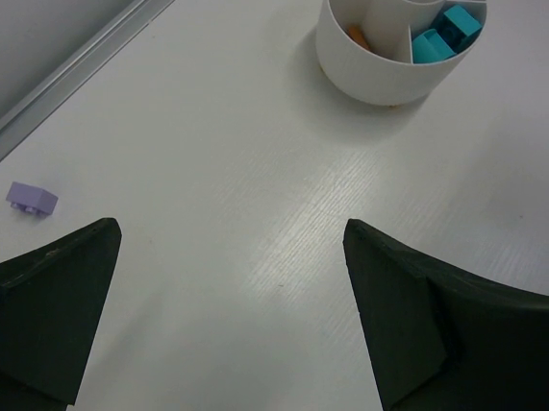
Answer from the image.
From the lens, the purple lego is about 34.7cm away.
The left-right offset of the purple lego with respect to the end effector is 19.5cm left.
